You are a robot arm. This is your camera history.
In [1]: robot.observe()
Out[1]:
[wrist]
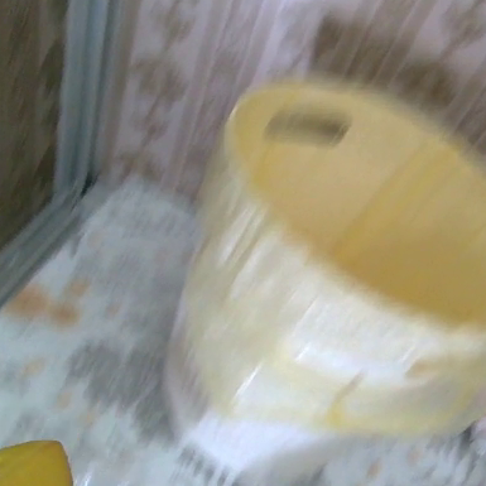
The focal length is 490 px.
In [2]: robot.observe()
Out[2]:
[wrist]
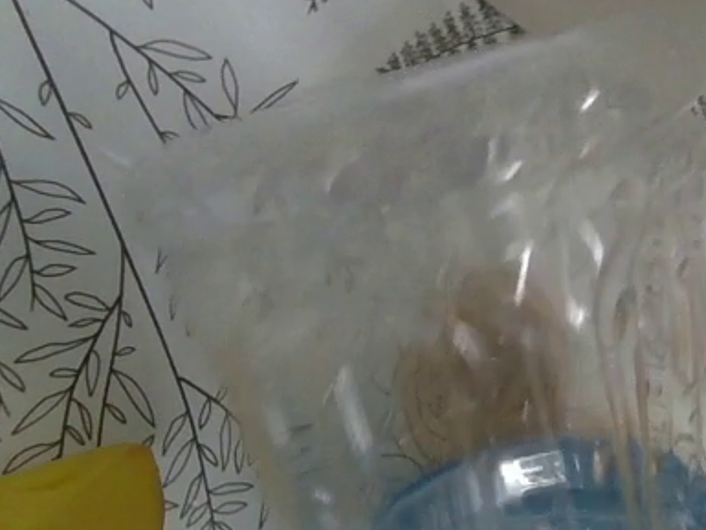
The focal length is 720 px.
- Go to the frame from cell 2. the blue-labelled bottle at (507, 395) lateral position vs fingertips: 1.0cm to the right
